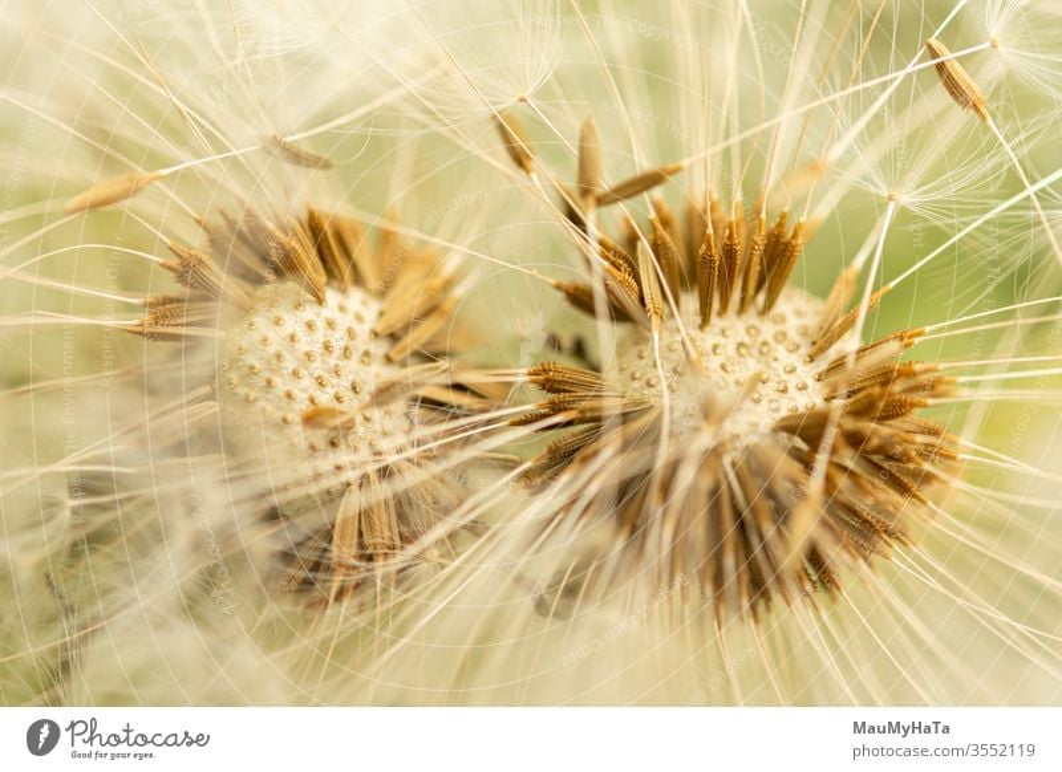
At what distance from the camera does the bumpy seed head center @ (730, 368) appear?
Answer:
48 mm
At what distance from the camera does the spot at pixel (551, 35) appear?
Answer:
54 mm
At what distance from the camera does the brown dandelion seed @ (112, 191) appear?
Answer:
54 mm
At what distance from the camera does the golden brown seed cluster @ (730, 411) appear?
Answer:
47 mm
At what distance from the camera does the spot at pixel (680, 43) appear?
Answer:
54 mm
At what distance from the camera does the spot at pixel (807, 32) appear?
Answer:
54 mm
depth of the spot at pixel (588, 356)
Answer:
50 mm
